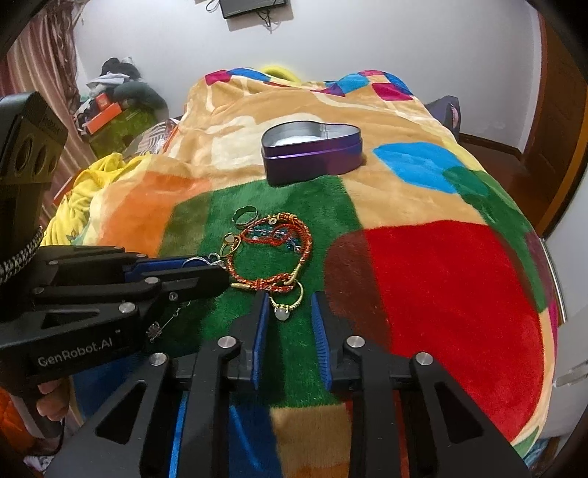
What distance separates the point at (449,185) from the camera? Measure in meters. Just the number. 0.159
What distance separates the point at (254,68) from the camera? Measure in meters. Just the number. 1.154
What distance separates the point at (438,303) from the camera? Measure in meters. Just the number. 0.098
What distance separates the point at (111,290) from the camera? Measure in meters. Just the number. 0.073
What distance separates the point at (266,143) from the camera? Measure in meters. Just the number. 0.207
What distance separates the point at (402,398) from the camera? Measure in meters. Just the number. 0.061
